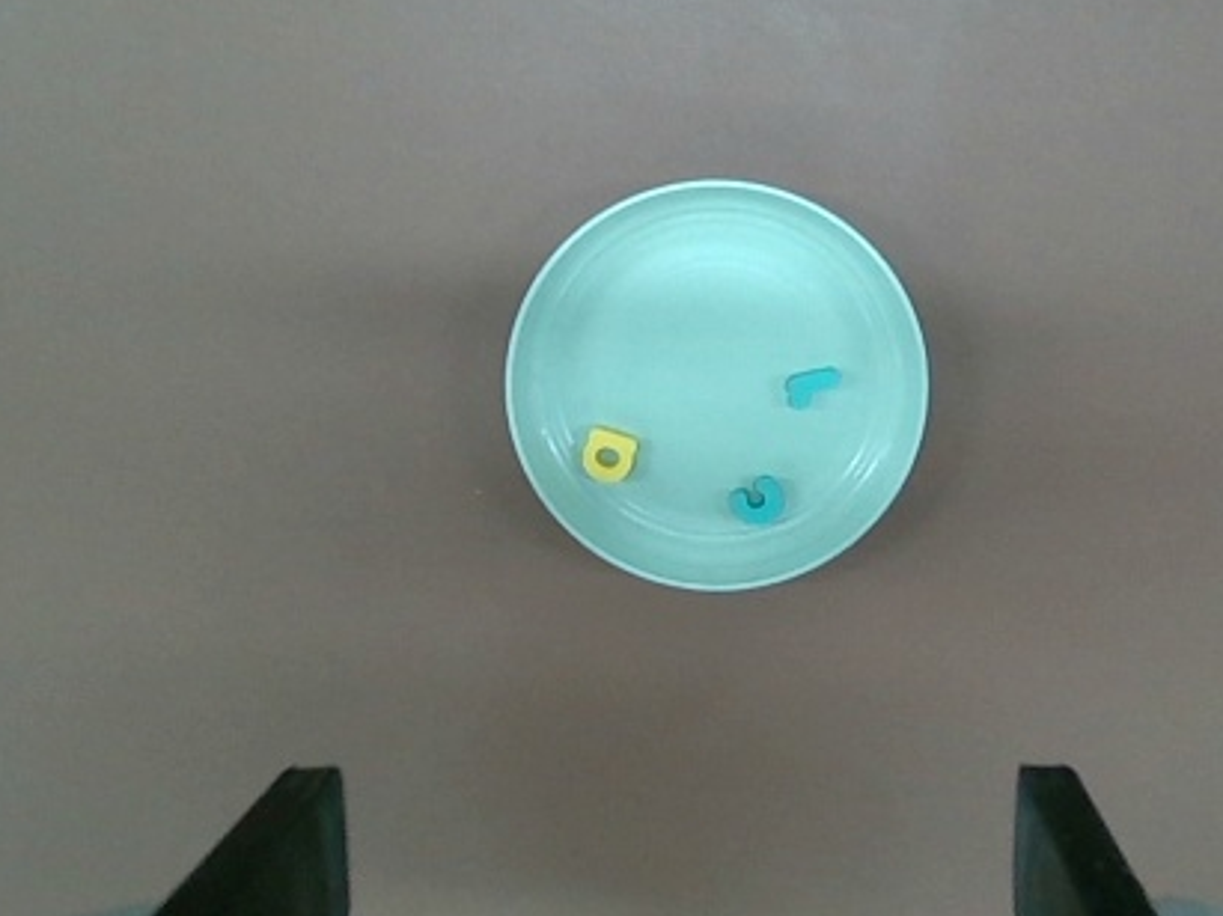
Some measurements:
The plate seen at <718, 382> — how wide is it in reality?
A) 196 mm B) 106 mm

A

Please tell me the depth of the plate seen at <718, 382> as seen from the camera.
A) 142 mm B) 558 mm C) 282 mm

B

